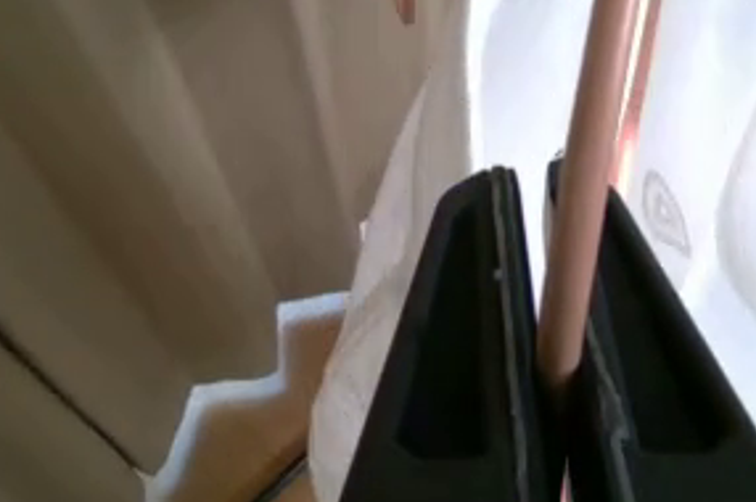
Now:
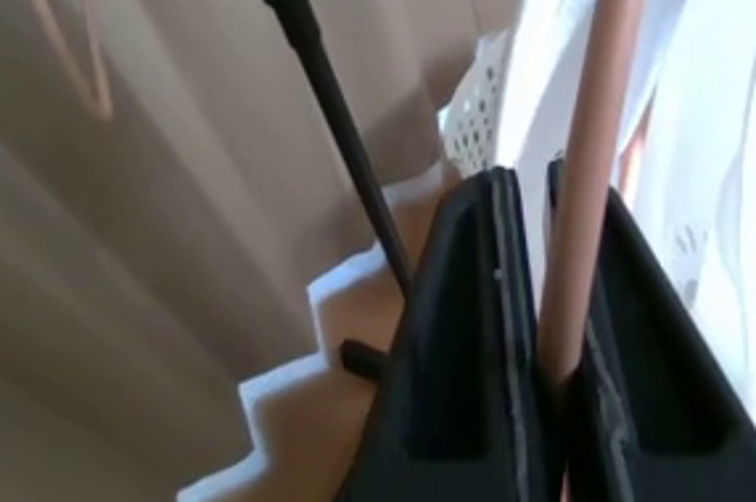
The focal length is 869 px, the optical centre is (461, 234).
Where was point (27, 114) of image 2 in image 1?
out of view
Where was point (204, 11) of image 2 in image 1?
out of view
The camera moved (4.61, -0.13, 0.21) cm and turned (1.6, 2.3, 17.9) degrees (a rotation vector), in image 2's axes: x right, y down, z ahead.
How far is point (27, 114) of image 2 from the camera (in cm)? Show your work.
Same point in image 1: out of view, so can't triangulate
Estimated depth ~ 81.3 cm
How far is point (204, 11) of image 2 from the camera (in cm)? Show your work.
Same point in image 1: out of view, so can't triangulate
Estimated depth ~ 99.1 cm
